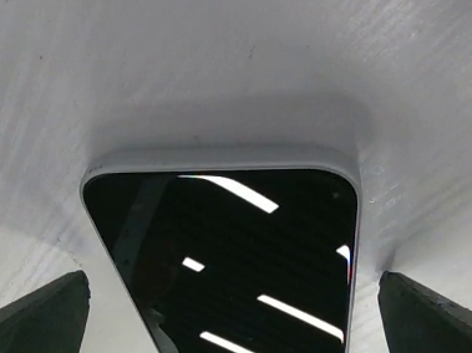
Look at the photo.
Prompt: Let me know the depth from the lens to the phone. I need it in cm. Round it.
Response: about 15 cm

